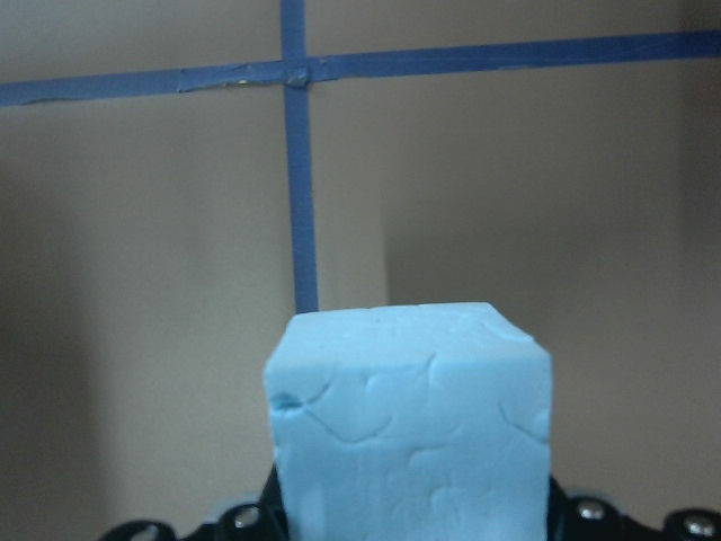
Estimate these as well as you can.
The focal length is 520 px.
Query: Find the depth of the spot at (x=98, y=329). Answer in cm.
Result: Approx. 23.2 centimetres.
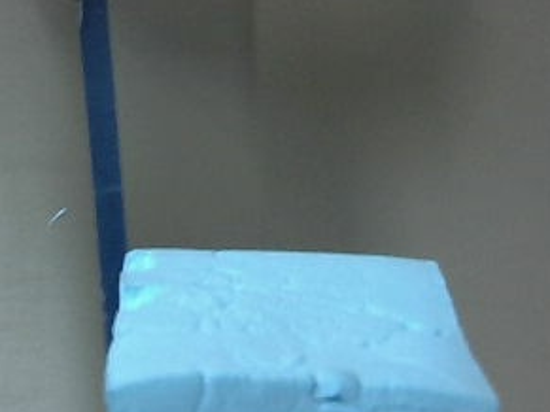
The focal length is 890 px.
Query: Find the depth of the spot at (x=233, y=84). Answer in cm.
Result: Approx. 30.0 centimetres.
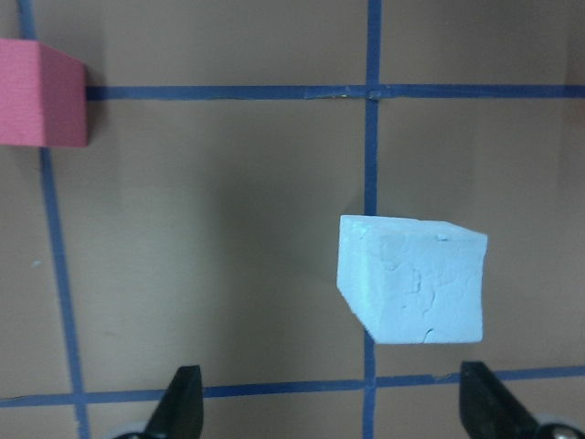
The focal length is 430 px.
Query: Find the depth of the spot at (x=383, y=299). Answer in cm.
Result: Approx. 24.4 centimetres.
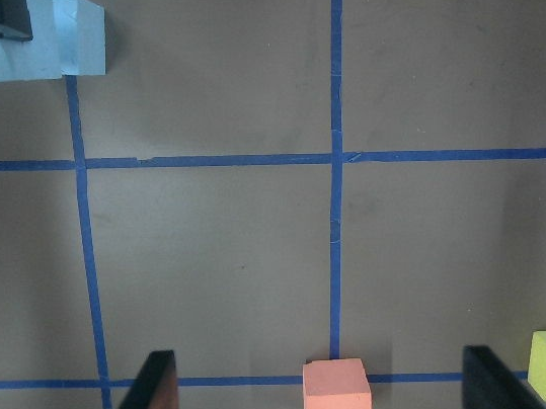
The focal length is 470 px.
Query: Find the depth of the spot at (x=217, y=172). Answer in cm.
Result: Approx. 44.8 centimetres.
